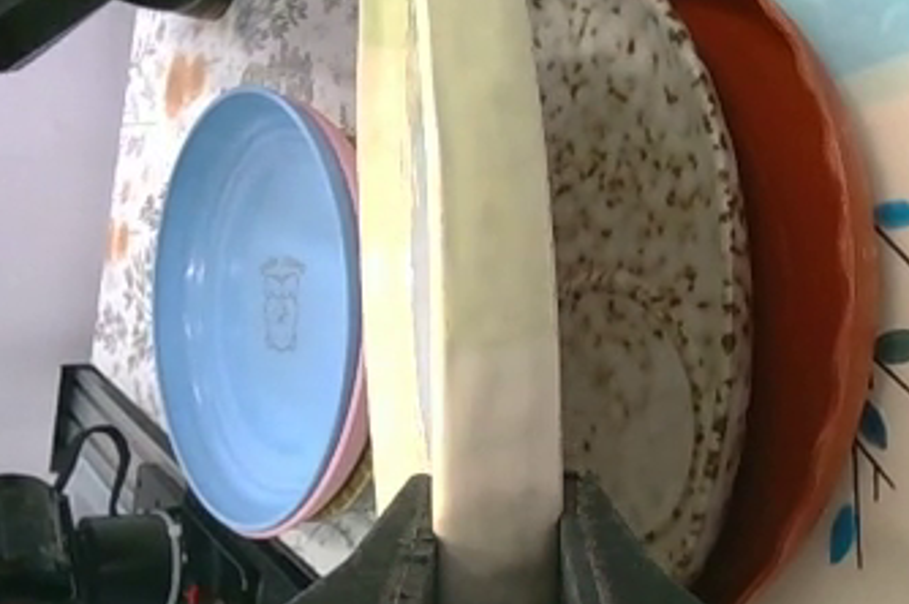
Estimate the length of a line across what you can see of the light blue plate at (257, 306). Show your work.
True size ≈ 19.5 cm
Edge pixels: (257, 88), (257, 534)
Size in pixels = 534 - 88 = 446 px
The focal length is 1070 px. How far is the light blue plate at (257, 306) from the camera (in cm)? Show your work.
Depth = focal length * true size / size in pixels = 1070 * 19.5 / 446 = 46.8 cm
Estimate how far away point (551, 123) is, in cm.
27.7
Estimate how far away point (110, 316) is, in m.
0.825
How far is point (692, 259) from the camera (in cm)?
22.4
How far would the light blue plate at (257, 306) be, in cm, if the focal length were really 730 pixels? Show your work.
Depth = focal length * true size / size in pixels = 730 * 19.5 / 446 = 31.9 cm
